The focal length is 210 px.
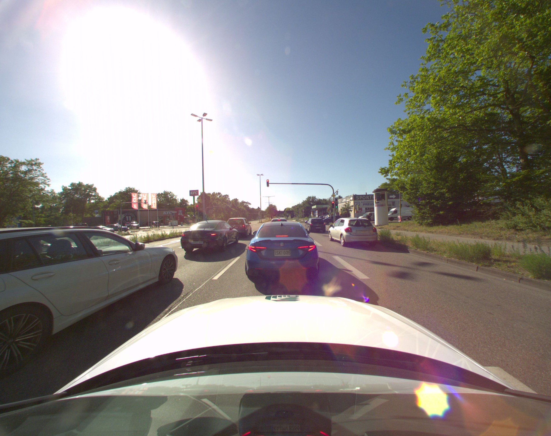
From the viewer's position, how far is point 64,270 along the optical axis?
263 centimetres

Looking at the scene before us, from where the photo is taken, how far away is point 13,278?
2.16 meters

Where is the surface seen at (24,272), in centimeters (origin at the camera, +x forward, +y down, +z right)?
(228, 60, -281)

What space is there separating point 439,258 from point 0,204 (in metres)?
32.2

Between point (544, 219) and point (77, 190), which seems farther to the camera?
point (77, 190)

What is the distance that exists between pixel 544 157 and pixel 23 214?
136 ft

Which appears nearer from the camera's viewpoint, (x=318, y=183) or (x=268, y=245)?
(x=268, y=245)

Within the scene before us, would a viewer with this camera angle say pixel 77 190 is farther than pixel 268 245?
Yes

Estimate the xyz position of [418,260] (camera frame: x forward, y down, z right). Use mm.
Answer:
(7075, 1488, 4772)

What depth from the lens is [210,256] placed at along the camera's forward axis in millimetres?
8321

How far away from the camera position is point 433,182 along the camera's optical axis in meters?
13.9

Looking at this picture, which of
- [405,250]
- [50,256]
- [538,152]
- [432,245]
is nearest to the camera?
[50,256]

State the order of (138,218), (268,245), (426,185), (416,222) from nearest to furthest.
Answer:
(268,245)
(426,185)
(416,222)
(138,218)

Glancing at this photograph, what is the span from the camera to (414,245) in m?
8.92

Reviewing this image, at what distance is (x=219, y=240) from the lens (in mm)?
8833

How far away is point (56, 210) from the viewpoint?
246 feet

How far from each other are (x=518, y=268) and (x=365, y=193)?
5319 cm

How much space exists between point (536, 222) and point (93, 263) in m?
15.0

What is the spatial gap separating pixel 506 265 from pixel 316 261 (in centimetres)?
513

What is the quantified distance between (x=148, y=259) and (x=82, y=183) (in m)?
106

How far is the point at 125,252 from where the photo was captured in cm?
369

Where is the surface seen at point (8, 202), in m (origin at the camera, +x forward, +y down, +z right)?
(19.34, -1.28, -25.42)

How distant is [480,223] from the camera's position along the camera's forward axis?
11.9 m
